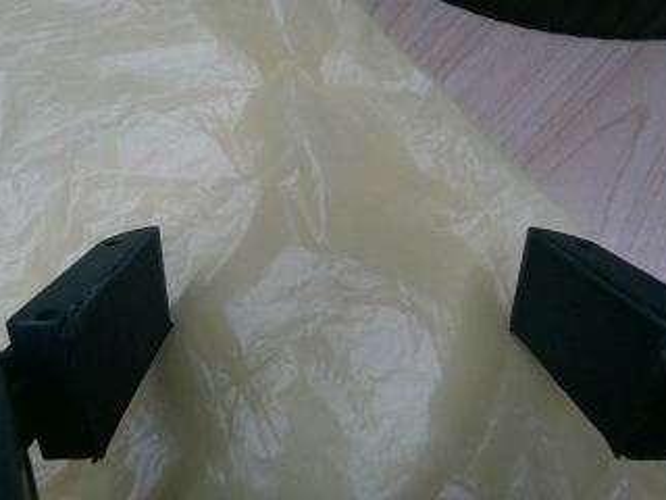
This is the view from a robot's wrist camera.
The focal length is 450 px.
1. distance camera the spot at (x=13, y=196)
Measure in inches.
Roughly 4.4 inches.
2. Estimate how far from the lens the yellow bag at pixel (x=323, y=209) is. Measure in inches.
Roughly 4.6 inches.
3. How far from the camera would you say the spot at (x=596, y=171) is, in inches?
Roughly 5.0 inches.
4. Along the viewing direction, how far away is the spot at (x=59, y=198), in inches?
Roughly 4.5 inches.
